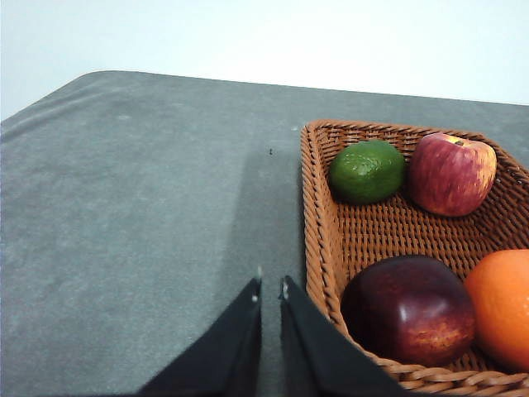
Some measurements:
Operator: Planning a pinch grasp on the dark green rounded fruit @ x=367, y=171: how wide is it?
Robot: It measures about 0.068 metres.
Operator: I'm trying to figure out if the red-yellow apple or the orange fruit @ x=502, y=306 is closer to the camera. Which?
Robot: Going with the orange fruit.
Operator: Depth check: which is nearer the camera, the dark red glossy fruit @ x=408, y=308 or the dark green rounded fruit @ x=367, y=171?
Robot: the dark red glossy fruit
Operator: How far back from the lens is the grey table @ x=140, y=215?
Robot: About 0.344 metres.
